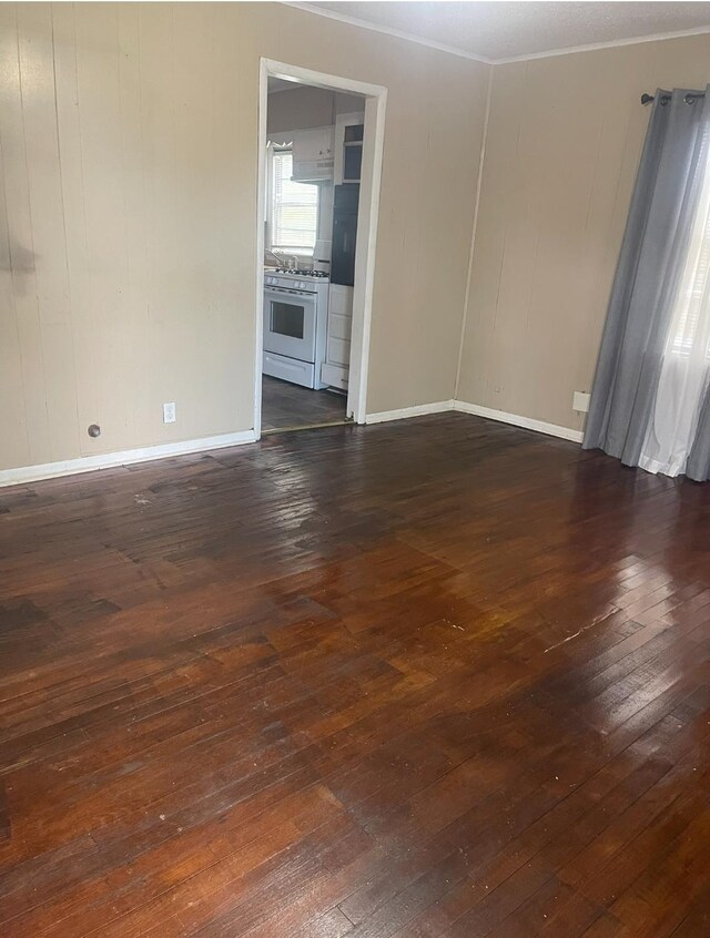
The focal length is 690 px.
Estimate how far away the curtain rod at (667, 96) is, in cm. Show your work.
Endpoints: (640, 99), (703, 97)
Actual size ≈ 37.9 cm
Size in the image = √((703 − 640)² + (99 − 97)²) = 63 px
Depth = focal length × actual size / size in the image = 690 × 37.9 / 63 = 415.1 cm
